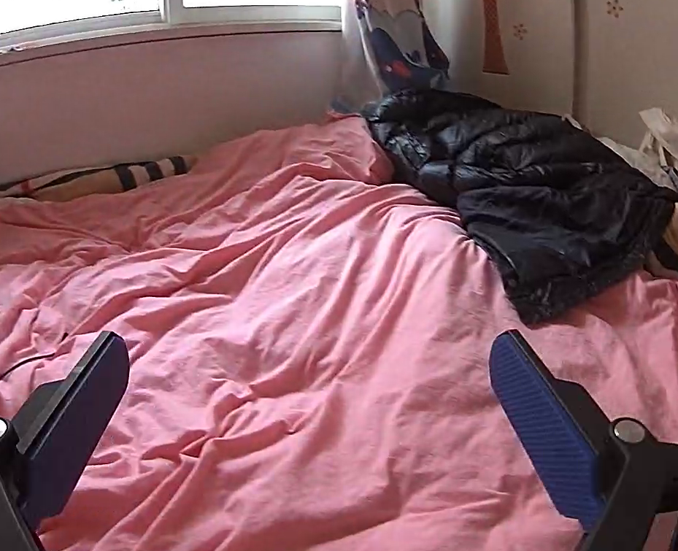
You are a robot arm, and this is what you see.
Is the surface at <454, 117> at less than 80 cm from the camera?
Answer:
no
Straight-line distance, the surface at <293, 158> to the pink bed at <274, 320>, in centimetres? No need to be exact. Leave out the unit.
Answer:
57
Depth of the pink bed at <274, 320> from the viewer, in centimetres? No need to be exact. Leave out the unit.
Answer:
65
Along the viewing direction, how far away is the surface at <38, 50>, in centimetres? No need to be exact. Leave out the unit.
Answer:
88
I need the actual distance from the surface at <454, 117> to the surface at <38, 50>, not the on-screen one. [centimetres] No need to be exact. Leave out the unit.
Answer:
113
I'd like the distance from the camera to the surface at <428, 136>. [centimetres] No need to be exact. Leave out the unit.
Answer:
108
